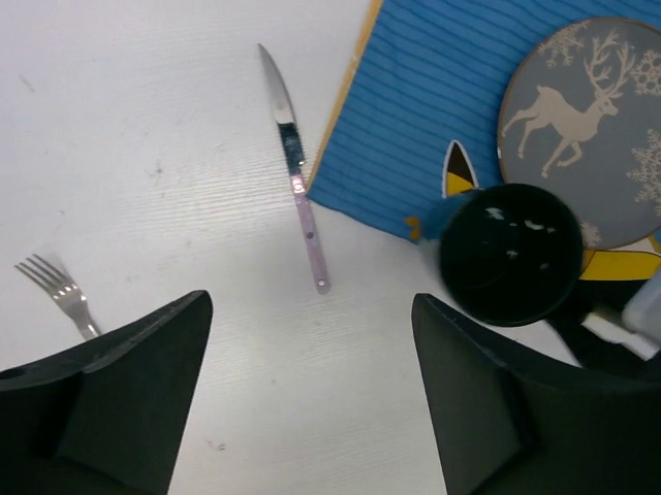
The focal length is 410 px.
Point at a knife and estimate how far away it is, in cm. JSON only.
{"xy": [281, 103], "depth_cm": 36.6}
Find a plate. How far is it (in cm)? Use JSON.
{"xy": [579, 121], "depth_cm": 38.3}
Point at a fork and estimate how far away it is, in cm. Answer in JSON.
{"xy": [56, 283], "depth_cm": 36.8}
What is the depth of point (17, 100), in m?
0.350
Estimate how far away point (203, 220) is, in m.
0.373
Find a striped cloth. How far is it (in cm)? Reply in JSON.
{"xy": [439, 61], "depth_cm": 37.0}
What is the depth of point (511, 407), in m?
0.070
